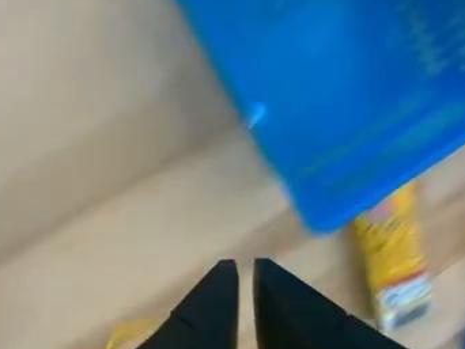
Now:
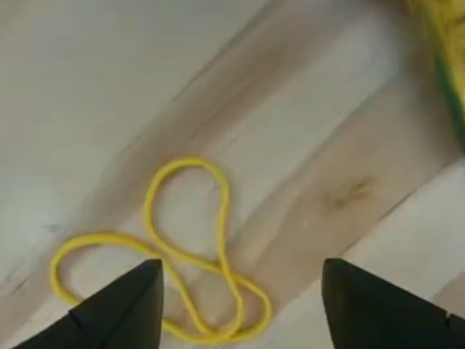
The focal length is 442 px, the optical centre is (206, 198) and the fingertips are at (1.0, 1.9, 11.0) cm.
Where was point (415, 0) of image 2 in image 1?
[356, 233]
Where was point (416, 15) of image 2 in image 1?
[355, 239]
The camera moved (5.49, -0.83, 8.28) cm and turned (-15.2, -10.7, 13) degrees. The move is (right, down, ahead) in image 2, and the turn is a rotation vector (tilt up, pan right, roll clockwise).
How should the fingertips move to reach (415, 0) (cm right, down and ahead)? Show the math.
Match in image 1: (356, 233)
Lens distortion: small
Without the rotation = (356, 233) rotated by (15.2, 10.7, -13) degrees = (451, 64)
Shift in y = 64 − 0 = 64 px
Pixels from centre = 64 − 198 = -134 px
Depth = (focal length × move down − pixels from centre × move ahead) / shift = (442 × (-0.83) − (-134) × 8.28) / 64 = (-366.86 − (-1109.52)) / 64 = 742.66 / 64 = 11.6 cm
Right of the camera ≈ 5.6 cm
Down from the camera ≈ -5.3 cm
Offset = (right, down, depth) − fingertips = (5.6, -5.3, 11.6) − (1.0, 1.9, 11.0) = (4.6, -7.2, 0.6) cm
If I closed now, would that point be between the fingertips? no
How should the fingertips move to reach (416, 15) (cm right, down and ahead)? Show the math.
Match in image 1: (355, 239)
Lens distortion: small
Without the rotation = (355, 239) rotated by (15.2, 10.7, -13) degrees = (451, 71)
Shift in y = 71 − 15 = 56 px
Pixels from centre = 71 − 198 = -127 px
Depth = (focal length × move down − pixels from centre × move ahead) / shift = (442 × (-0.83) − (-127) × 8.28) / 56 = (-366.86 − (-1051.56)) / 56 = 684.7 / 56 = 12.2 cm
Right of the camera = (x − centre x) × depth / focal length = (416 − 206) × 12.2 / 442 = 5.8 cm
Down from the camera = (y − centre y) × depth / focal length = (15 − 198) × 12.2 / 442 = -5.1 cm
Offset = (right, down, depth) − fingertips = (5.8, -5.1, 12.2) − (1.0, 1.9, 11.0) = (4.8, -7.0, 1.2) cm
If I closed now, would that point be between the fingertips? no
